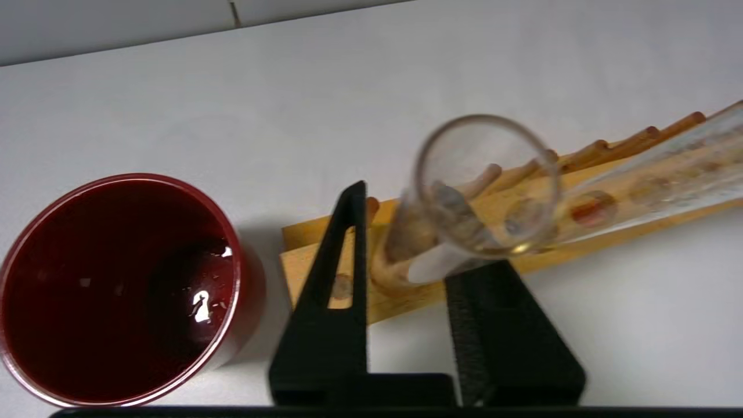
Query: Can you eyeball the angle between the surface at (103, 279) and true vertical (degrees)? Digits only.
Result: 4
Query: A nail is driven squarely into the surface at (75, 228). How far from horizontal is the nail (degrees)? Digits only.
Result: 10
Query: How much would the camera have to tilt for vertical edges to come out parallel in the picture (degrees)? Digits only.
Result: 73
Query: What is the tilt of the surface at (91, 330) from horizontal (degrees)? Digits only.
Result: 84
